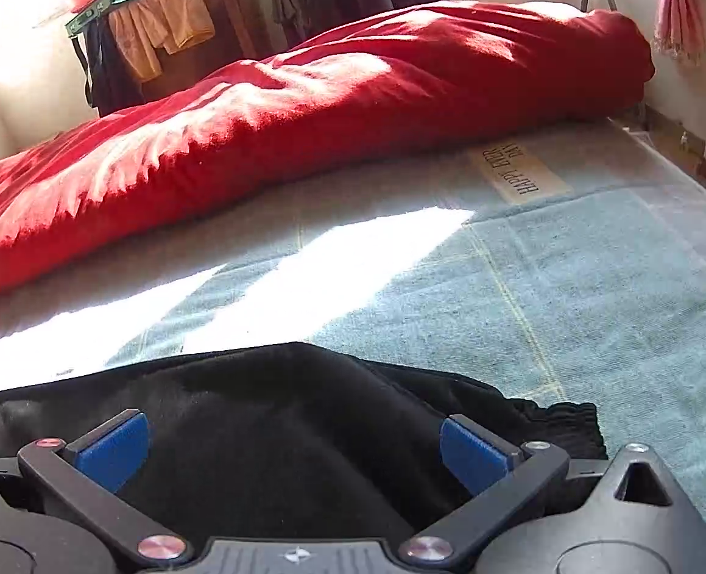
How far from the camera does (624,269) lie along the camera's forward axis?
1.082 ft

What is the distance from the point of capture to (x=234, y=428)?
0.913 feet

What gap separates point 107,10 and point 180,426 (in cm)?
160.3

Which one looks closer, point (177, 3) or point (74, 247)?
point (74, 247)

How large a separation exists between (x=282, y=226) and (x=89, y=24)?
59.56 inches

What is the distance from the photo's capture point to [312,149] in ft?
1.66

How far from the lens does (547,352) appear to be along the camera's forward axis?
28.9cm

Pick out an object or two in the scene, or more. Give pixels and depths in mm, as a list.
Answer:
- bed (586, 269): 339 mm
- trousers (289, 423): 271 mm

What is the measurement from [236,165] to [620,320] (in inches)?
16.62

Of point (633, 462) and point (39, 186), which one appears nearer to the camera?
point (633, 462)

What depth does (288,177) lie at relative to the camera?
1.726 ft

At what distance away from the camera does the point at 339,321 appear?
1.149 feet

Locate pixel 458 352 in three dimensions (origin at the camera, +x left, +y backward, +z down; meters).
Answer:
(-0.073, -0.305, 0.044)

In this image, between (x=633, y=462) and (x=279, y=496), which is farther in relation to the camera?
(x=279, y=496)

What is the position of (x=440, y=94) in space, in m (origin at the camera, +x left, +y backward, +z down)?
(-0.107, -0.499, -0.227)

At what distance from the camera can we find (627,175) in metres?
0.44

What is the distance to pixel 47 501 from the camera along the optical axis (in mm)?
63

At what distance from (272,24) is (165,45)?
17.61 inches
